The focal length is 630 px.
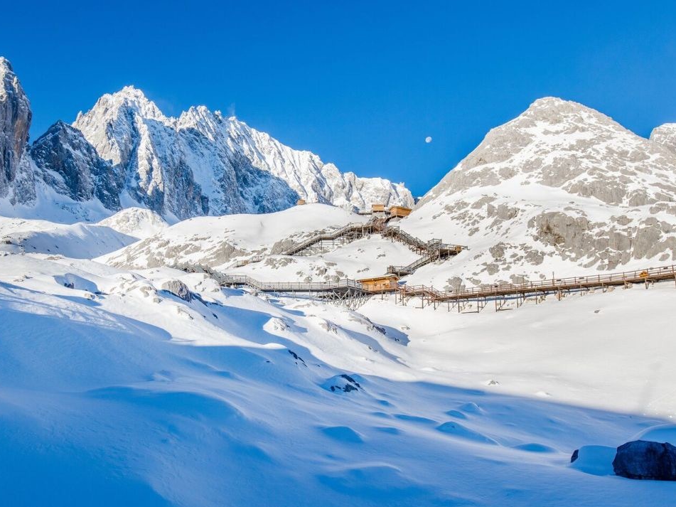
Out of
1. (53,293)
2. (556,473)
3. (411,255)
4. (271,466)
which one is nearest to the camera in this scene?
(271,466)

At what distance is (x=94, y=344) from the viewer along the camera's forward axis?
16.5 m

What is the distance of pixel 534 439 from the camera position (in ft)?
57.9

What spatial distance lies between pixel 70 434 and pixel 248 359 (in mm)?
11000

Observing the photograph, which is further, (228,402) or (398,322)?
(398,322)

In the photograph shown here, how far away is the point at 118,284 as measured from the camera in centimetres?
2823

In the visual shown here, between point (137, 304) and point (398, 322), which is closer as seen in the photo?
point (137, 304)

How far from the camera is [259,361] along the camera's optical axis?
66.4 ft

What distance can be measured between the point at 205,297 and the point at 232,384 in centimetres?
1814

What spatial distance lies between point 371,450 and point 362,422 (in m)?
2.95

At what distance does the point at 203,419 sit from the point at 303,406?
190 inches

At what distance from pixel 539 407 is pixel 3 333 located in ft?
61.1

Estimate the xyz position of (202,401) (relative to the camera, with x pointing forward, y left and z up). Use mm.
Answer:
(12157, 2690, -2942)

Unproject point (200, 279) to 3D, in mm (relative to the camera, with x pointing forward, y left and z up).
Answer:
(37133, 8320, -1595)

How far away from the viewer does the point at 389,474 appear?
10.5 meters

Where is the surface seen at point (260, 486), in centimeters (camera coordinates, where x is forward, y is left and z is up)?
(911, 116, -343)

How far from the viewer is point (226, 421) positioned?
37.9 ft

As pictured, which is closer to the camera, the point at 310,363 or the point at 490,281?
the point at 310,363

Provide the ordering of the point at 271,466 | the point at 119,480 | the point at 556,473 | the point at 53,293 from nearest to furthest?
the point at 119,480 < the point at 271,466 < the point at 556,473 < the point at 53,293

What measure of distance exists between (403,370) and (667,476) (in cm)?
2026

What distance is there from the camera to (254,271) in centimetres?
7399

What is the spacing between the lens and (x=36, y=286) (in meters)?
27.6

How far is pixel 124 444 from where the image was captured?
9324 mm
